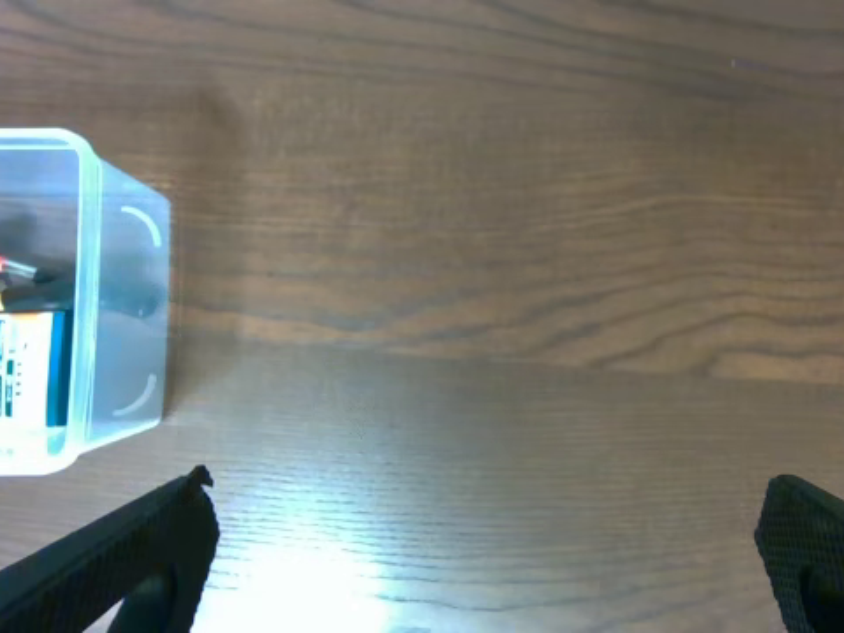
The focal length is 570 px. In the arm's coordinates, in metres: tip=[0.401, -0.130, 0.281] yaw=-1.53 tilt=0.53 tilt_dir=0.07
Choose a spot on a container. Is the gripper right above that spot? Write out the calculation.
Container: at (55, 208)
Going straight down, the gripper lands at: (493, 408)
Offset right in the image ≈ -0.307 m
Offset up in the image ≈ 0.137 m
Image right, in the arm's axes = (cos(yaw), sin(yaw)) = (cos(-1.53), sin(-1.53)) = (0.041, -0.999)
Image up, in the arm's axes = (-sin(yaw), cos(yaw)) = (0.999, 0.041)
Move = offset right × image right + offset up × image up = -0.307 × (0.041, -0.999) + 0.137 × (0.999, 0.041) = (0.124, 0.312) m
Goal = tip + move = (0.401, -0.130) + (0.124, 0.312) = (0.525, 0.182) m
Length of the move = √(0.124² + 0.312²) = 0.336 m
Lined up (within 0.02 m)? 0.336 ≥ 0.02, so no
